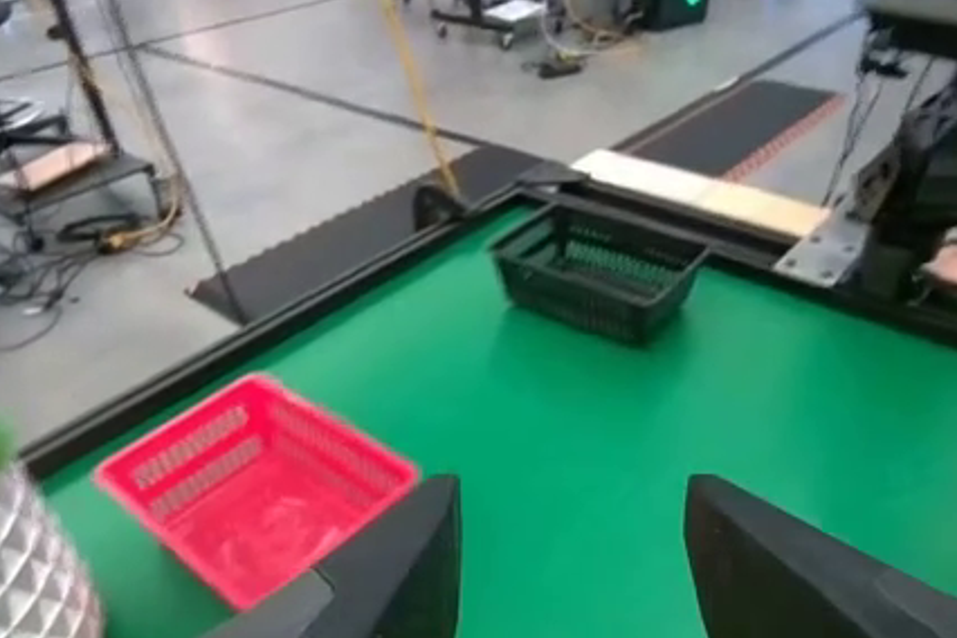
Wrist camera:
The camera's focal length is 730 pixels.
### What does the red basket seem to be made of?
Plastic

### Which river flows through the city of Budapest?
The Danube flows through Budapest.

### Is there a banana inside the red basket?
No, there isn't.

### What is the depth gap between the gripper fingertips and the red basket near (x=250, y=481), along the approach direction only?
Along where the gripper points, the separation between its tips and the red basket near (x=250, y=481) is 32.2 centimeters.

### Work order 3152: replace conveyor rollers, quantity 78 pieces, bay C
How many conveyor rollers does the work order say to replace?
The work order says to replace 78 pieces.

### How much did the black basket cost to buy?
The photo can't show what the basket cost.

